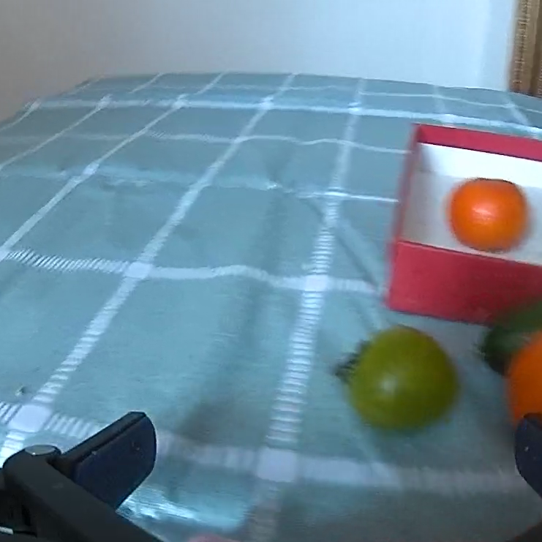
1. Is the green fruit at (401,381) thinner than 2 centimetres across? Answer yes or no.
no
2. Centring the green fruit at (401,381) horizontally in the frame: does it need to travel right or left?
left
